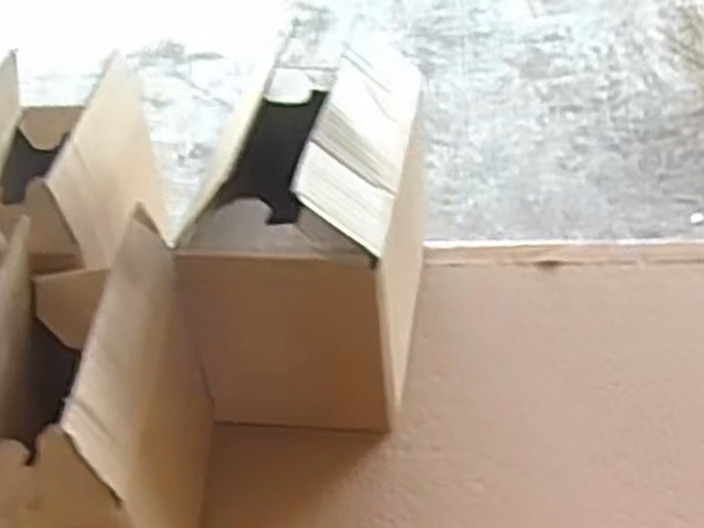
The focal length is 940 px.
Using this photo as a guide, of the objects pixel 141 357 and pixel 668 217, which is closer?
pixel 141 357

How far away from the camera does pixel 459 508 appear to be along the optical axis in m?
0.61

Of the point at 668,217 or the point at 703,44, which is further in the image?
the point at 703,44

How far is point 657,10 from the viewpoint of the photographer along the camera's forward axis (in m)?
2.67

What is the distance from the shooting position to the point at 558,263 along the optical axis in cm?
78.9

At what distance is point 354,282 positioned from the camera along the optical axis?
583mm

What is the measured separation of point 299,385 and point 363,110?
7.69 inches

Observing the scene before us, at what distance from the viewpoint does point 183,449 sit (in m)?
0.61

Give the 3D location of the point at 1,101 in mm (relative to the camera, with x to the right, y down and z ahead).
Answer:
(-269, -125, 730)

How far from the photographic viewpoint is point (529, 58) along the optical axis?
276.1 cm

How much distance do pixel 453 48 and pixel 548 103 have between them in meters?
0.41

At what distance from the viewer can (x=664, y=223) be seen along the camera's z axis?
2116 millimetres

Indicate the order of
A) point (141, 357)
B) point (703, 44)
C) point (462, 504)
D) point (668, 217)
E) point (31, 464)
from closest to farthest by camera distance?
point (31, 464), point (141, 357), point (462, 504), point (668, 217), point (703, 44)

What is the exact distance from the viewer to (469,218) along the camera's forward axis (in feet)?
6.99

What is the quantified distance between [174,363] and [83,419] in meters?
0.13

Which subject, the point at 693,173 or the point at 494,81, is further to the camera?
the point at 494,81

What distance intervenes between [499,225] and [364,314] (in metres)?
1.56

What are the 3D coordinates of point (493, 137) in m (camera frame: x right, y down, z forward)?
(0.361, -0.324, 2.409)

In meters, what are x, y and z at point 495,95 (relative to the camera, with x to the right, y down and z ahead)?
(0.393, -0.460, 2.576)

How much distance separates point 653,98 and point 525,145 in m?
0.44

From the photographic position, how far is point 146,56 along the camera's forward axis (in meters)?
2.78

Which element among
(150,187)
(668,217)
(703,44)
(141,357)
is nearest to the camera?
(141,357)

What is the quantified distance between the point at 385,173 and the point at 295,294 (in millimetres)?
99
